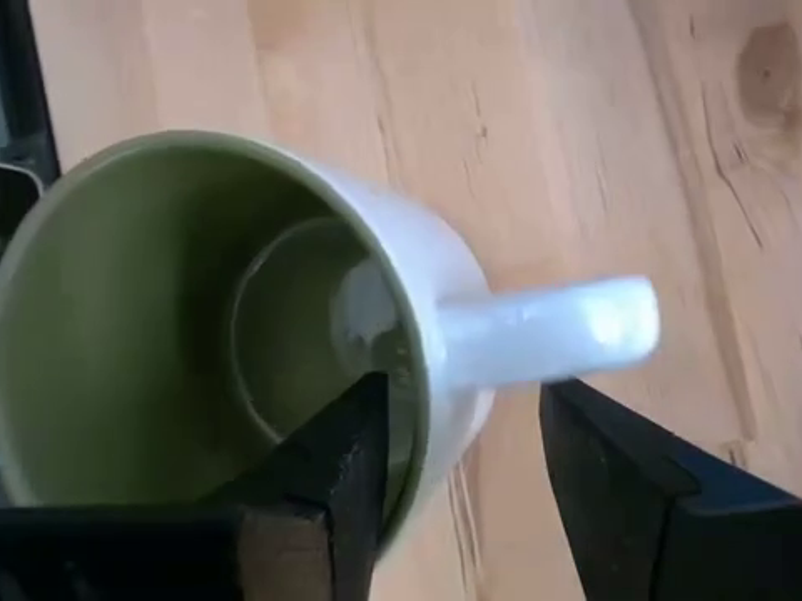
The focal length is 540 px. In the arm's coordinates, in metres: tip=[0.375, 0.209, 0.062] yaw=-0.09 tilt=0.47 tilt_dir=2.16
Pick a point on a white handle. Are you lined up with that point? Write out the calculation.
White handle: pixel (550, 326)
Where the gripper would land: (468, 393)
Error right in the image ≈ 0.018 m
Error up in the image ≈ 0.015 m
Image right, in the arm's axes = (cos(yaw), sin(yaw)) = (cos(-0.09), sin(-0.09)) = (0.996, -0.090)
Image up, in the arm's axes = (-sin(yaw), cos(yaw)) = (0.090, 0.996)
Move = error right · image right + error up · image up = 0.018 · (0.996, -0.090) + 0.015 · (0.090, 0.996) = (0.019, 0.013) m
Target = tip + move = (0.375, 0.209) + (0.019, 0.013) = (0.394, 0.222) m
Length of the move = √(0.019² + 0.013²) = 0.023 m
Lined up (within 0.02 m)? 0.023 ≥ 0.02, so no
